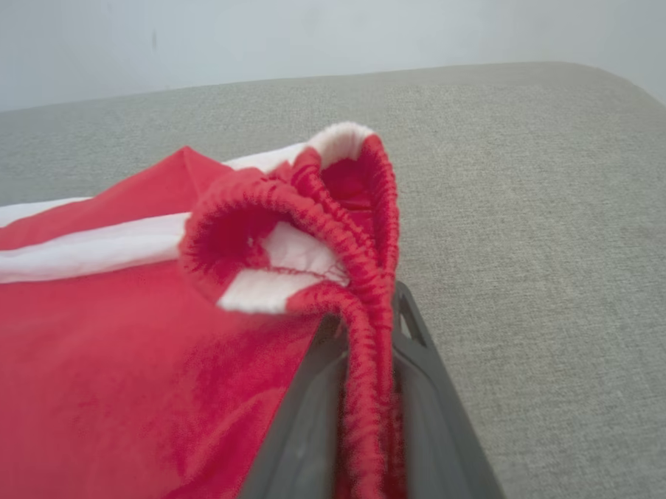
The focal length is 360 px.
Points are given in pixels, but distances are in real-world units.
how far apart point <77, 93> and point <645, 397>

about 63.7cm

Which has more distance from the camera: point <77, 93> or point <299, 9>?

point <77, 93>

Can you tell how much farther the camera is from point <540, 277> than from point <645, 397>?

about 4.1cm

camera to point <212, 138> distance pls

about 26.5cm

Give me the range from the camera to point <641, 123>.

about 23.4cm

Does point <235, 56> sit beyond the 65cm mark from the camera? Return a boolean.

false

